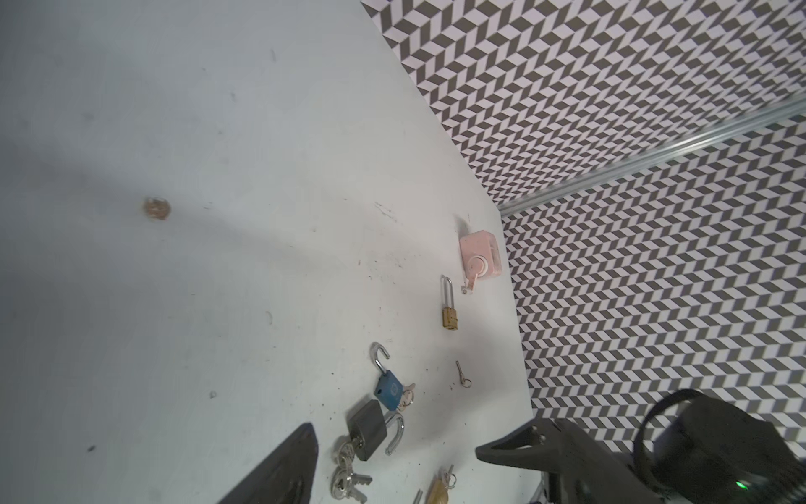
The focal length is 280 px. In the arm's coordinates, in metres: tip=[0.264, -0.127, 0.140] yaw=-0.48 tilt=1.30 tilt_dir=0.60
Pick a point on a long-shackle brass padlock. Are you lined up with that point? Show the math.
Long-shackle brass padlock: at (449, 310)
Spot straight below the gripper: (226, 451)
Offset right in the image ≈ 0.235 m
Offset up in the image ≈ 0.168 m
Image right, in the arm's axes = (cos(yaw), sin(yaw)) = (cos(-0.48), sin(-0.48)) = (0.887, -0.462)
Image up, in the arm's axes = (-sin(yaw), cos(yaw)) = (0.462, 0.887)
Move = offset right * image right + offset up * image up = 0.235 * (0.887, -0.462) + 0.168 * (0.462, 0.887) = (0.286, 0.040) m
Goal = tip + move = (0.264, -0.127) + (0.286, 0.040) = (0.550, -0.087) m
Distance to move = sqrt(0.286^2 + 0.040^2) = 0.289 m
Lined up (within 0.02 m)? 0.289 >= 0.02, so no
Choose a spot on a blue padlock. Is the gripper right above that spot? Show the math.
Blue padlock: at (390, 387)
Spot straight below the gripper: (226, 451)
Offset right in the image ≈ 0.120 m
Offset up in the image ≈ 0.050 m
Image right, in the arm's axes = (cos(yaw), sin(yaw)) = (cos(-0.48), sin(-0.48)) = (0.887, -0.462)
Image up, in the arm's axes = (-sin(yaw), cos(yaw)) = (0.462, 0.887)
Move = offset right * image right + offset up * image up = 0.120 * (0.887, -0.462) + 0.050 * (0.462, 0.887) = (0.130, -0.011) m
Goal = tip + move = (0.264, -0.127) + (0.130, -0.011) = (0.394, -0.138) m
Distance to move = sqrt(0.130^2 + (-0.011)^2) = 0.130 m
Lined up (within 0.02 m)? 0.130 >= 0.02, so no
